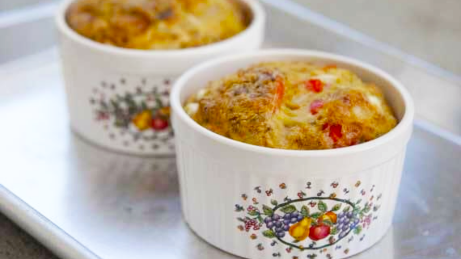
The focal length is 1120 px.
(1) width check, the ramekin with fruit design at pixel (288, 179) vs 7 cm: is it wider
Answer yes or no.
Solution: yes
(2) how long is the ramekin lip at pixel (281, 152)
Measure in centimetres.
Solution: 10.1
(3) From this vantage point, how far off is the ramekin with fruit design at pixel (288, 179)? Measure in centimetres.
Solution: 44.3
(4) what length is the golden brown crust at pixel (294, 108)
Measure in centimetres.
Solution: 8.5
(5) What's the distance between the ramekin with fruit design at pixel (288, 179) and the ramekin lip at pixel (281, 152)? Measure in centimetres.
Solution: 1.2
